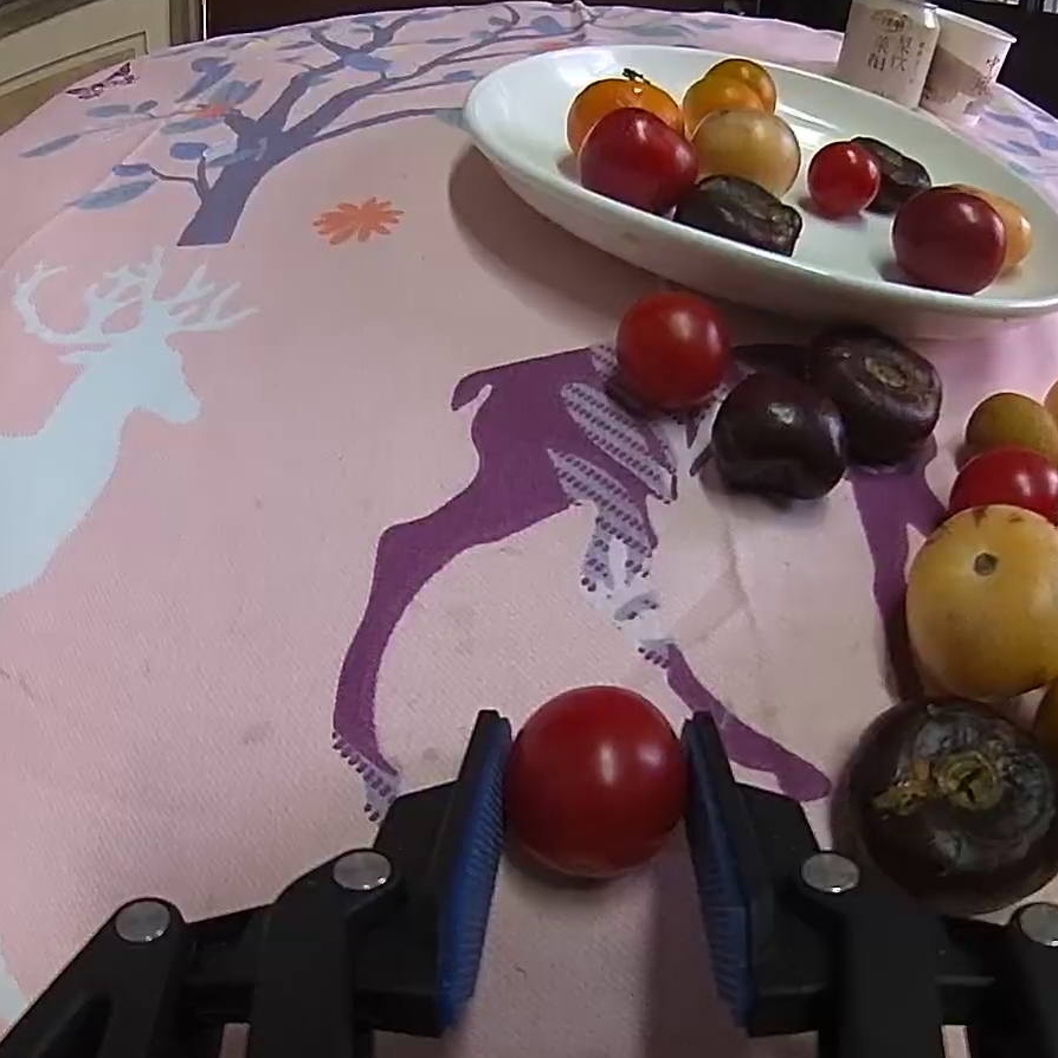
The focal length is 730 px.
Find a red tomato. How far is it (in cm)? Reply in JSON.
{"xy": [594, 768], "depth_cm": 10.3}
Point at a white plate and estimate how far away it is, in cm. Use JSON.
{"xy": [844, 277], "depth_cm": 17.1}
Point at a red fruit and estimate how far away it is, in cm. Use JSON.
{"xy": [1008, 475], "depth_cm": 15.5}
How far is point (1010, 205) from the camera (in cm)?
23.5
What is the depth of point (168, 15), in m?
0.723
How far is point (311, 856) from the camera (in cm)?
11.2
